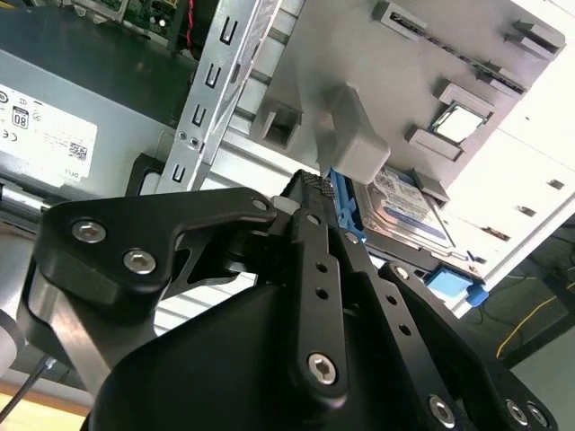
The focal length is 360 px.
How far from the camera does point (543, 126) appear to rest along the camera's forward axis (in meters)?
0.353

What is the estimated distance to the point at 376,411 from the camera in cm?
6.7

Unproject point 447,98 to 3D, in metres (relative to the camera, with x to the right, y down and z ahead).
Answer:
(0.148, -0.106, 0.324)

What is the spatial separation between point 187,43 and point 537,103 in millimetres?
336

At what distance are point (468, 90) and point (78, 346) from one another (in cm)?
36.1

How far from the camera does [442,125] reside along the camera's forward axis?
33.9 centimetres

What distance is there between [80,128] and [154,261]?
0.563 feet

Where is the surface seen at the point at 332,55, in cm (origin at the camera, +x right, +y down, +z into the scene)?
(4.2, -14.3, 32.0)

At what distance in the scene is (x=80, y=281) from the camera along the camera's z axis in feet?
0.221

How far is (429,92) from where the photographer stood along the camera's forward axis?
13.01 inches

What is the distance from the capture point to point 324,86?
13.16 inches

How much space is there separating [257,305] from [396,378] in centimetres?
3.3

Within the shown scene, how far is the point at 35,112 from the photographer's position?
20.1 centimetres

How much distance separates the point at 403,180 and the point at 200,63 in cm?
24.5

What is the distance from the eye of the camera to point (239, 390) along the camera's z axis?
60mm

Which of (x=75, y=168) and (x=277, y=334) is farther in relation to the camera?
(x=75, y=168)

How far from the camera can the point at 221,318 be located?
0.241ft

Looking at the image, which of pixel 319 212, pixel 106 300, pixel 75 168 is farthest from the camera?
pixel 75 168

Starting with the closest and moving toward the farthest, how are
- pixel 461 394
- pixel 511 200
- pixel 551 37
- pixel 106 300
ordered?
pixel 106 300
pixel 461 394
pixel 551 37
pixel 511 200

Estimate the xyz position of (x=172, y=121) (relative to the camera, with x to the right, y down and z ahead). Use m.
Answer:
(-0.067, -0.054, 0.208)

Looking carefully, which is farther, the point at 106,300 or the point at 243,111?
the point at 243,111

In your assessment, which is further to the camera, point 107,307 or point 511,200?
point 511,200

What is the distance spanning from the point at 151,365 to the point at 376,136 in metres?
0.197
